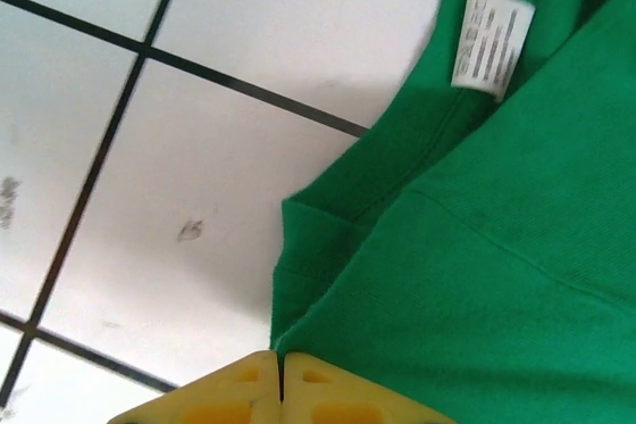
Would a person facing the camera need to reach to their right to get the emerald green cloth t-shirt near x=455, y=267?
No
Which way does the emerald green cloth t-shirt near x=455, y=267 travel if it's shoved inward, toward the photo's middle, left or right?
Left
